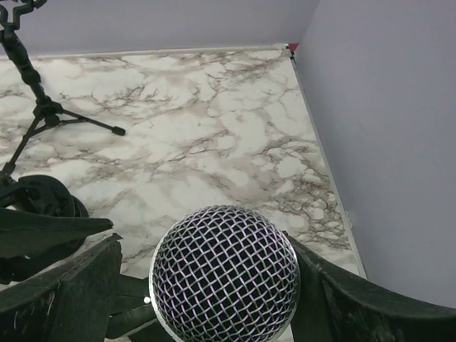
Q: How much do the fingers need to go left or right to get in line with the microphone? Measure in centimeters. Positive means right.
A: 1.0
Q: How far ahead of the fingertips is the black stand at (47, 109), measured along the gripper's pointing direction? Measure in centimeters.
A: 34.2
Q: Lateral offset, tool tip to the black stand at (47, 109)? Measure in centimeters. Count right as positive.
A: -24.2
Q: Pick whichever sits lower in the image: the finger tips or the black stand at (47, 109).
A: the finger tips
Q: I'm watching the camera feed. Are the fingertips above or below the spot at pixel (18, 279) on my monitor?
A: above
